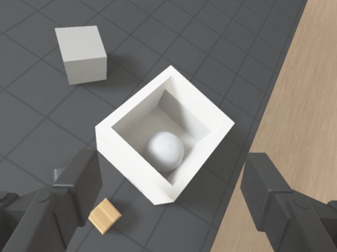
Along the camera's viewing axis, the cube at [104, 215] is 18 centimetres out.
Along the camera's viewing axis, the bin at [156, 115] is 25 centimetres out.
Along the camera's viewing axis, pixel [175, 219] is 21 centimetres out.
Along the camera's viewing axis, the block at [82, 54] is 21 centimetres out.
Along the camera's viewing axis, the ball at [163, 151] is 19 centimetres out.
